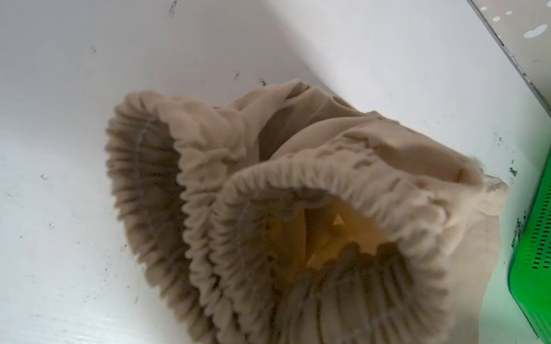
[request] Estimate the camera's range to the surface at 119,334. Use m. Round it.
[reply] Approx. 0.19 m
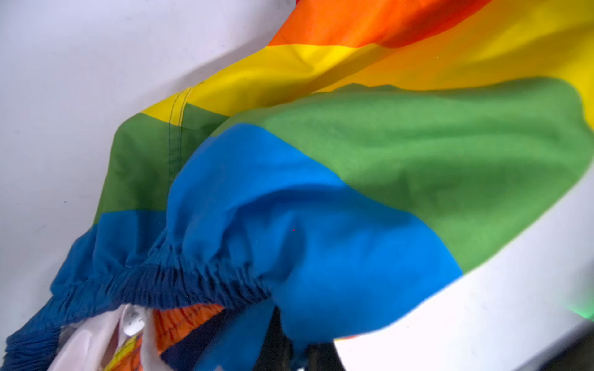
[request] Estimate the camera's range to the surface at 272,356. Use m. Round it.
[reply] Approx. 0.06 m
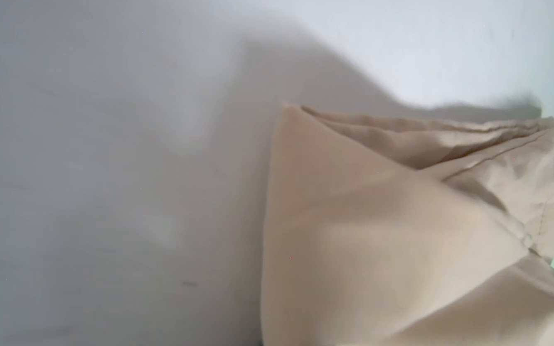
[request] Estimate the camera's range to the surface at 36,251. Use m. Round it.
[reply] Approx. 0.06 m
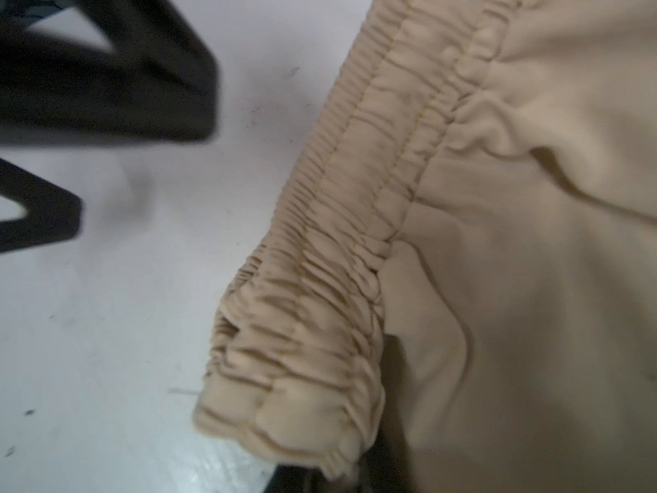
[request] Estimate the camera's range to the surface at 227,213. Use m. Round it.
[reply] Approx. 0.14 m
